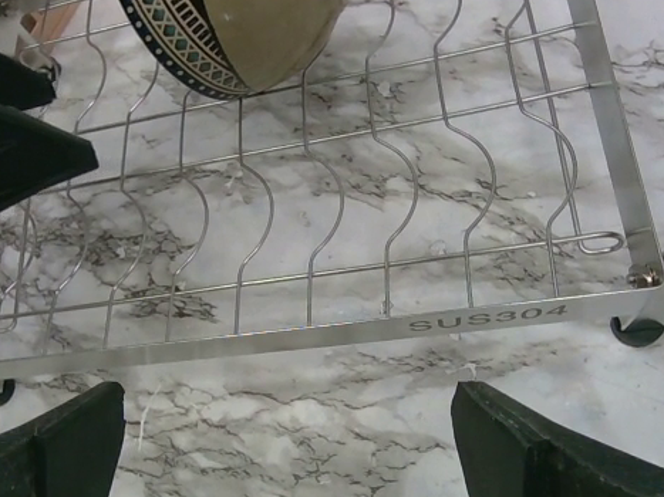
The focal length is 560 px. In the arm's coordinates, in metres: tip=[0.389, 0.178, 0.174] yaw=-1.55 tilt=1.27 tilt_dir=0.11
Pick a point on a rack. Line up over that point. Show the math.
Rack: at (422, 188)
Spot straight below the gripper: (377, 464)
Gap right in the image ≈ 0.037 m
Gap up in the image ≈ 0.159 m
Image right, in the arm's axes = (cos(yaw), sin(yaw)) = (cos(-1.55), sin(-1.55)) = (0.021, -1.000)
Image up, in the arm's axes = (-sin(yaw), cos(yaw)) = (1.000, 0.021)
Move = gap right · image right + gap up · image up = 0.037 · (0.021, -1.000) + 0.159 · (1.000, 0.021) = (0.160, -0.034) m
Goal = tip + move = (0.389, 0.178) + (0.160, -0.034) = (0.549, 0.144) m
Length of the move = √(0.160² + (-0.034)²) = 0.164 m
Lined up before moving (within 0.02 m)? 0.164 ≥ 0.02, so no
